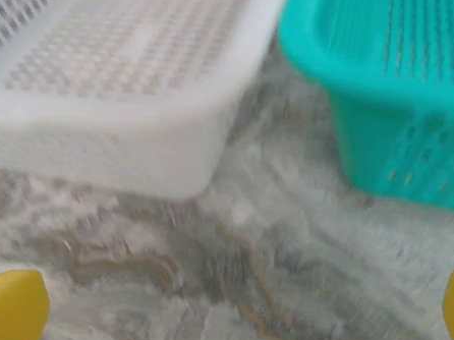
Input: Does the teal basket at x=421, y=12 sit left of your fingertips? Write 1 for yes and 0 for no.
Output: 0
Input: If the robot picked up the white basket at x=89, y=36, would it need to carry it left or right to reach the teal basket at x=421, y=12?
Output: Right.
